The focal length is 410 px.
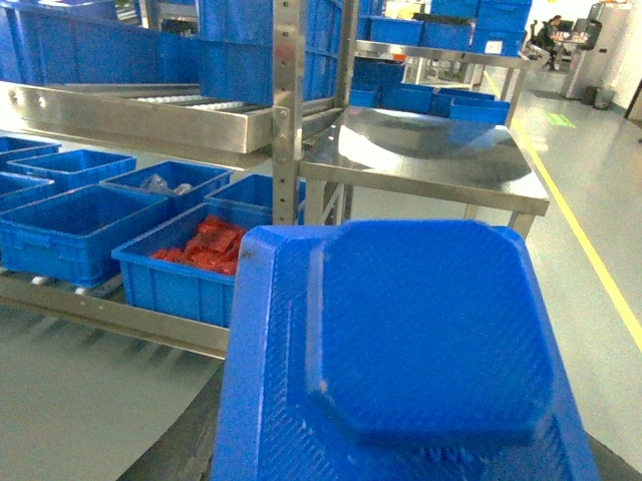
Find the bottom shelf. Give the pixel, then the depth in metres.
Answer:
[109,316], 1.097 metres

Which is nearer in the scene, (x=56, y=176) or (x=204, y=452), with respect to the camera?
(x=204, y=452)

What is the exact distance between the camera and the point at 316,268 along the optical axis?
0.07 m

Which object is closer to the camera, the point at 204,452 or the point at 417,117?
the point at 204,452

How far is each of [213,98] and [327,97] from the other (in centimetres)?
38.6

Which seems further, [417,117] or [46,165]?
[46,165]

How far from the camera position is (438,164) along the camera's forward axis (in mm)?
980

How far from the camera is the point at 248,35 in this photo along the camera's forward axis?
1130 mm

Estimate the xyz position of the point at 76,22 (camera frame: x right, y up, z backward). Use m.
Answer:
(-0.579, 0.522, -0.918)

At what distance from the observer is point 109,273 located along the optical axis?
1208 mm

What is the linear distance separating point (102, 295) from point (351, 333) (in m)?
1.23

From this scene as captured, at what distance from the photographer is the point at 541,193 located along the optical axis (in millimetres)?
856

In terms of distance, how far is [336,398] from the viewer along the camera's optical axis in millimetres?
62

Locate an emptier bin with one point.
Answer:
(71,226)

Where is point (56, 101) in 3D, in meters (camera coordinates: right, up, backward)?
(-0.541, 0.295, -0.795)

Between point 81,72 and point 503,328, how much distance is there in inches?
46.47

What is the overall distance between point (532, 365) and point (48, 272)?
4.523 feet

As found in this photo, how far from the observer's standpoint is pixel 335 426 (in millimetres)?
63

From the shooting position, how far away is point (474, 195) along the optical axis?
87.5 centimetres
